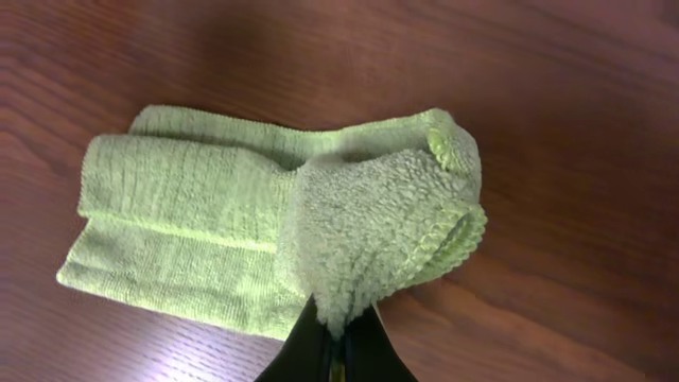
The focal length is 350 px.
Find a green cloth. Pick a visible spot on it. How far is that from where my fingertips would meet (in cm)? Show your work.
Where the fingertips would meet: at (335, 316), depth ≈ 9.5 cm
Green cloth: at (248, 213), depth ≈ 20.2 cm
Forward = object depth - fingertip depth = 20.2 - 9.5 = 10.7 cm
Right of the fingertips ≈ -5.1 cm
Down from the fingertips ≈ -2.1 cm
Distance = √(forward² + right² + down²) = √(10.7² + (-5.1)² + (-2.1)²) = 12.0 cm
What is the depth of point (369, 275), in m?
0.080
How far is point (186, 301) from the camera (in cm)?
20.3
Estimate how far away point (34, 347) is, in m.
0.214
